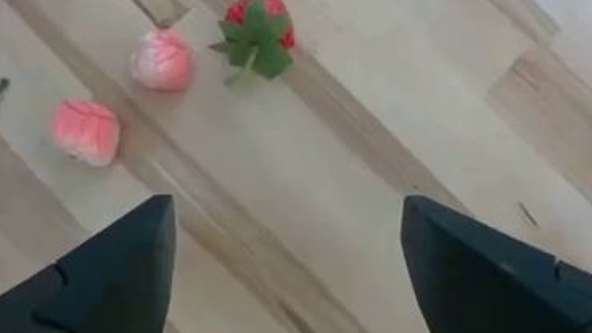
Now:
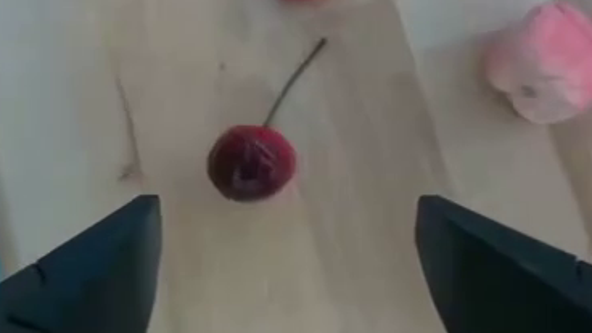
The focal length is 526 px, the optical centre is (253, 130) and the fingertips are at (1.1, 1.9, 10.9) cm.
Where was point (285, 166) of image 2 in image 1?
out of view
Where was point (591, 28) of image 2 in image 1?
[89, 104]
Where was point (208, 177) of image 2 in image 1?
out of view
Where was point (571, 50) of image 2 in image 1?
[78, 125]
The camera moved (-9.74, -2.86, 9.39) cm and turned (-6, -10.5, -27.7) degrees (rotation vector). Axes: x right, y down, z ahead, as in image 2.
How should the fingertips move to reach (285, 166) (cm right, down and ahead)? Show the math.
Match in image 1: out of view, so can't triangulate
Depth ≈ 14.4 cm
Right of the camera = (x - centre x) × depth / focal length = (285 - 253) × 14.4 / 526 = 0.9 cm
Down from the camera = (y - centre y) × depth / focal length = (166 - 130) × 14.4 / 526 = 1.0 cm
From the fingertips = (right, down, depth) - fingertips = (0.9, 1.0, 14.4) - (1.1, 1.9, 10.9) = (-0.2, -0.9, 3.5) cm
Between the fingers? no
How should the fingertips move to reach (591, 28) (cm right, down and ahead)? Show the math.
Match in image 1: (89, 104)
Lens distortion: small
Without the rotation = (89, 104) rotated by (6, 10.5, 27.7) degrees = (228, 2)
Disparity in x = 228 - 591 = -363 px
Pixels from centre = 228 - 253 = -25 px
Depth = (focal length × move right - pixels from centre × move ahead) / disparity = (526 × (-9.74) - (-25) × 9.39) / (-363) = (-5123.24 - (-234.75)) / (-363) = -4888.49 / (-363) = 13.5 cm
Right of the camera = (x - centre x) × depth / focal length = (591 - 253) × 13.5 / 526 = 8.7 cm
Down from the camera = (y - centre y) × depth / focal length = (28 - 130) × 13.5 / 526 = -2.6 cm
From the fingertips = (right, down, depth) - fingertips = (8.7, -2.6, 13.5) - (1.1, 1.9, 10.9) = (7.6, -4.5, 2.6) cm
Between the fingers? no
